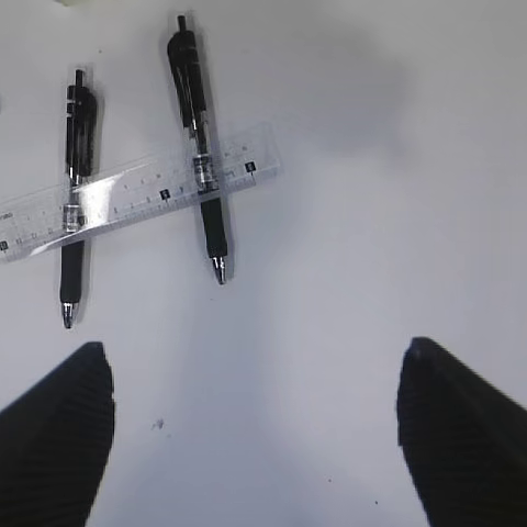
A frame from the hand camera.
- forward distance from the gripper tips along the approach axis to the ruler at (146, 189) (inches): 7.4
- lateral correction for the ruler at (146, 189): left
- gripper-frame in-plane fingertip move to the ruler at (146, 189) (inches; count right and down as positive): [-2.2, 0.9]
